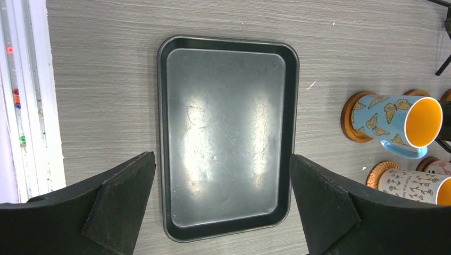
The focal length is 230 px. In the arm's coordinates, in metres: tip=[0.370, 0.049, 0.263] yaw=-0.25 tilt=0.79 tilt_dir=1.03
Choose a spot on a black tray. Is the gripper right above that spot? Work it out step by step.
Black tray: pixel (227, 78)
Where the gripper would land: (181, 121)
Gap right in the picture ≈ 0.079 m
Gap up in the picture ≈ 0.073 m
Picture right, in the arm's axes = (cos(yaw), sin(yaw)) = (cos(-0.25), sin(-0.25)) = (0.969, -0.247)
Picture up, in the arm's axes = (-sin(yaw), cos(yaw)) = (0.247, 0.969)
Move = gap right · picture right + gap up · picture up = 0.079 · (0.969, -0.247) + 0.073 · (0.247, 0.969) = (0.095, 0.051) m
New position = tip + move = (0.370, 0.049) + (0.095, 0.051) = (0.465, 0.100) m
Distance to move = √(0.095² + 0.051²) = 0.108 m
Lined up (within 0.02 m)? 0.108 ≥ 0.02, so no
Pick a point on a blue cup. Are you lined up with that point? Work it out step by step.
Blue cup: pixel (400, 119)
Where the gripper would land: (181, 121)
Gap right in the picture ≈ 0.338 m
Gap up in the picture ≈ 0.006 m
Picture right, in the arm's axes = (cos(yaw), sin(yaw)) = (cos(-0.25), sin(-0.25)) = (0.969, -0.247)
Picture up, in the arm's axes = (-sin(yaw), cos(yaw)) = (0.247, 0.969)
Move = gap right · picture right + gap up · picture up = 0.338 · (0.969, -0.247) + 0.006 · (0.247, 0.969) = (0.329, -0.078) m
New position = tip + move = (0.370, 0.049) + (0.329, -0.078) = (0.699, -0.029) m
Distance to move = √(0.329² + (-0.078)²) = 0.338 m
Lined up (within 0.02 m)? 0.338 ≥ 0.02, so no
